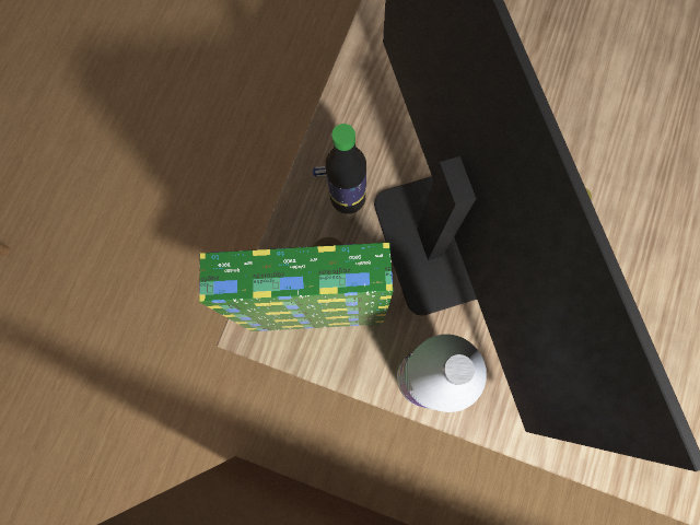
How far off is the monitor seen at x=520, y=236 from whoever took this picture in inches?
21.0in
How far off is the box seen at x=299, y=286 from whoever took this picture in inches?
23.4in
How far off is the bottle seen at x=443, y=374 from whoever took this picture in inches?
22.3in
How far off is the point at x=608, y=168 from whoever took this picture in inches?
36.6in
How far off is the point at x=112, y=96 from whoever took this picture in inches?
65.7in
How far off is the point at x=230, y=298 from whoever took this picture in inches?
23.4in
From the camera's point of view, which is nearer: the point at x=456, y=456 or the point at x=456, y=253?
the point at x=456, y=253
Which would the camera see as farther away: the point at x=606, y=362 or the point at x=81, y=374?
the point at x=81, y=374
